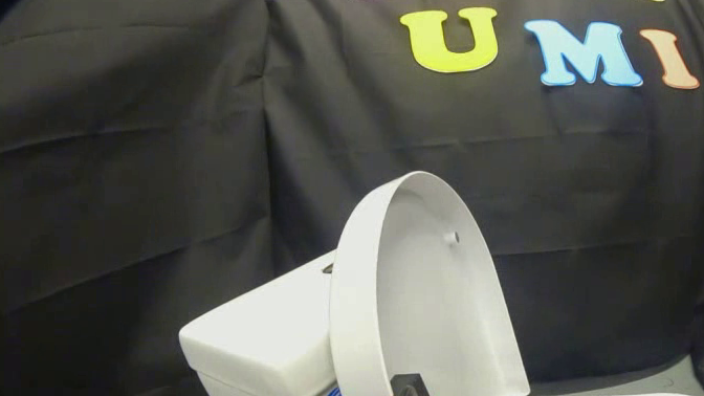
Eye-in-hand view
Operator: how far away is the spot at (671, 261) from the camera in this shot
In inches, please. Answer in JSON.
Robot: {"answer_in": 30.0}
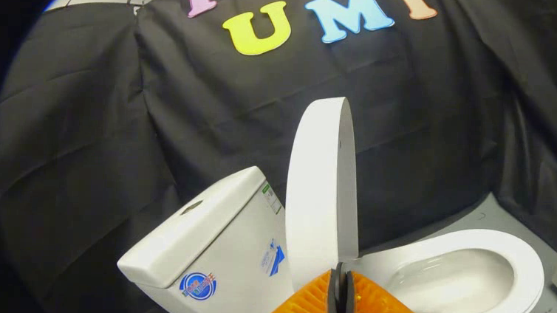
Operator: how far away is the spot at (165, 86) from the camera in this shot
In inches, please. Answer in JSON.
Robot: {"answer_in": 44.1}
